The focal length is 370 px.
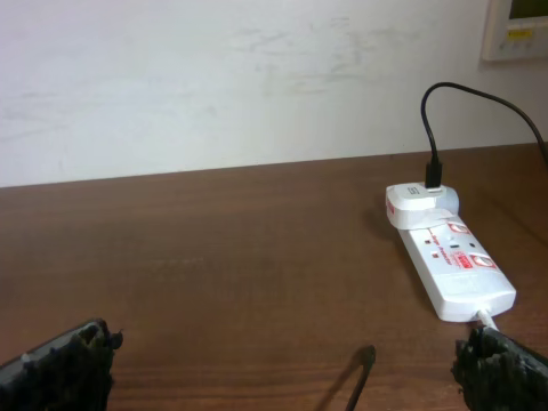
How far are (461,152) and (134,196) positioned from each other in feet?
1.73

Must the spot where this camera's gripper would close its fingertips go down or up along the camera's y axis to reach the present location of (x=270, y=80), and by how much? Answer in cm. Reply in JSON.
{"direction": "up", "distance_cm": 22.4}

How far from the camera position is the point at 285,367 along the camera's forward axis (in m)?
0.28

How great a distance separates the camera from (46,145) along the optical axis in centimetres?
61.1

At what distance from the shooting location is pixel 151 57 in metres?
0.55

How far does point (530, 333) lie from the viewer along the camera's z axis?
0.28m

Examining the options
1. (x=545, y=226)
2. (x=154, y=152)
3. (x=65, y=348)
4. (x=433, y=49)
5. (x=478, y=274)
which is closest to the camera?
(x=65, y=348)

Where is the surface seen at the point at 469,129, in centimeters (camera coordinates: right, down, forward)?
(32.5, -12.6, 59.7)

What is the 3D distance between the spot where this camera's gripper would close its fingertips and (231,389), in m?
0.21

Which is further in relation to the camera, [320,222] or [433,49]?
[433,49]

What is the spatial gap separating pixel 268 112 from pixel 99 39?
10.26 inches

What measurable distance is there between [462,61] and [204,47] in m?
0.39

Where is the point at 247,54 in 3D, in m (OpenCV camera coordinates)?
(-0.039, -0.222, 0.544)

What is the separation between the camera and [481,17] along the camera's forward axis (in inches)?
20.27

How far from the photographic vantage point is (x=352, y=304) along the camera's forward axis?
0.33m

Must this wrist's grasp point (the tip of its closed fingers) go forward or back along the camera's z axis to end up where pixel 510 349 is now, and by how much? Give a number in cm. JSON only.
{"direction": "back", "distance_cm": 2.0}

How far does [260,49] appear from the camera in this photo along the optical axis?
54.1 centimetres

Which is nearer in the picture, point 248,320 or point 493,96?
point 248,320

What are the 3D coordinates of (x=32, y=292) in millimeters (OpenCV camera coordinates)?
(-250, 91, 394)

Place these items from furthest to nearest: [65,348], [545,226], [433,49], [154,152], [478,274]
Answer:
[154,152] > [433,49] > [545,226] > [478,274] > [65,348]

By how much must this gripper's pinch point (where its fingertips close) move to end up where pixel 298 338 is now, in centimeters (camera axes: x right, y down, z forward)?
(1.6, 7.5, 21.1)

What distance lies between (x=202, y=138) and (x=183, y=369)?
1.292 feet

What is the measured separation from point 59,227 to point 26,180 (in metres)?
0.20

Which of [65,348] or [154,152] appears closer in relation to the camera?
[65,348]

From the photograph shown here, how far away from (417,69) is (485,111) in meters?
0.14

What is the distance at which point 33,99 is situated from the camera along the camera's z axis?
57.5 centimetres

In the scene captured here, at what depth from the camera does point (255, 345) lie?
30.5cm
